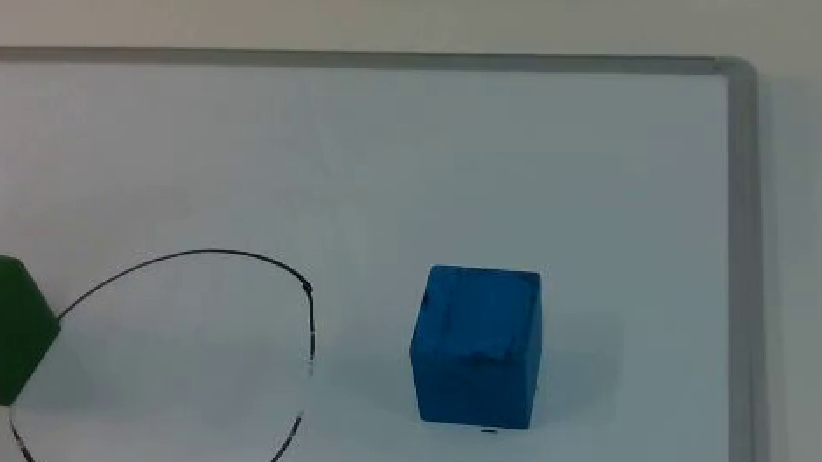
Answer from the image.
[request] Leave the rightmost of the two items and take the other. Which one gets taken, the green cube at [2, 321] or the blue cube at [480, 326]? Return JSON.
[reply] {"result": "the green cube"}
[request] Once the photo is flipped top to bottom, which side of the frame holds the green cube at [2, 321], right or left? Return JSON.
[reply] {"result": "left"}
